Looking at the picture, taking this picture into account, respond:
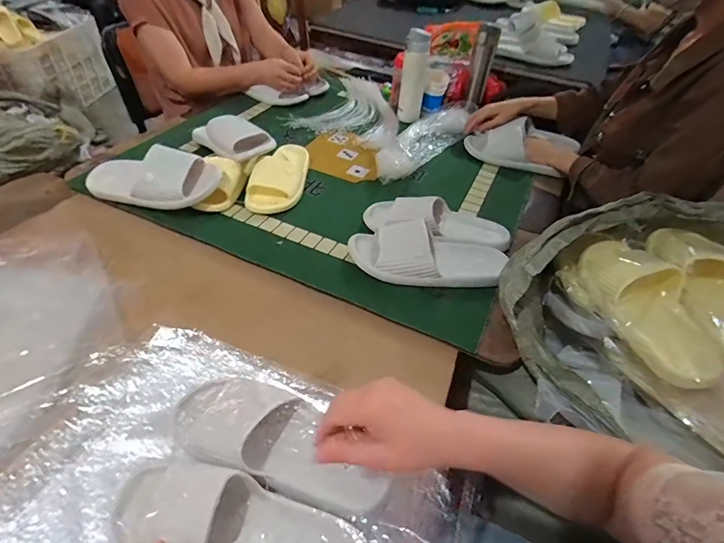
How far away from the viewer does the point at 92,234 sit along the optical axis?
0.719 meters

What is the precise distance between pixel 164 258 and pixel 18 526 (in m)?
0.407

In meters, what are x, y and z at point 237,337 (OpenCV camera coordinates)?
(-0.219, 0.116, 0.701)

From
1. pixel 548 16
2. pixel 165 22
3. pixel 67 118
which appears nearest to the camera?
pixel 165 22

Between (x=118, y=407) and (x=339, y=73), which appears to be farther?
(x=339, y=73)

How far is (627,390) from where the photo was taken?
590 mm

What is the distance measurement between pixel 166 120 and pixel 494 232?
119.5 centimetres

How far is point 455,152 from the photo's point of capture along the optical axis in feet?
3.285

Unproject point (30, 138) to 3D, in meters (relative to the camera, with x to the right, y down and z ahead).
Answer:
(-0.690, -0.276, 0.827)

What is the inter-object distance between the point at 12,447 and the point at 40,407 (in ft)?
0.161

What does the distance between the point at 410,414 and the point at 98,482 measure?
367 millimetres

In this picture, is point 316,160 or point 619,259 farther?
point 316,160

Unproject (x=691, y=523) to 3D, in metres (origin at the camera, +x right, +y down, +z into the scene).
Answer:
(0.238, 0.182, 0.287)

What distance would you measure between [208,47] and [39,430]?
3.824 feet

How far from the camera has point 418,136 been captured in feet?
3.381

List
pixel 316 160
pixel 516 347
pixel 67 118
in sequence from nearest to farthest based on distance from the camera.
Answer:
pixel 516 347 < pixel 316 160 < pixel 67 118

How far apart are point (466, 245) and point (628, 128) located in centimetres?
44.8

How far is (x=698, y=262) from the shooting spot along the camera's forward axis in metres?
0.561

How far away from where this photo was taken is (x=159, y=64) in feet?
3.821

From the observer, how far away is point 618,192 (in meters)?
0.918

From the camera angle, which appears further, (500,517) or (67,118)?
(67,118)

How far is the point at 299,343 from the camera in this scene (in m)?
0.695

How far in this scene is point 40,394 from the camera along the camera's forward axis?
0.508m
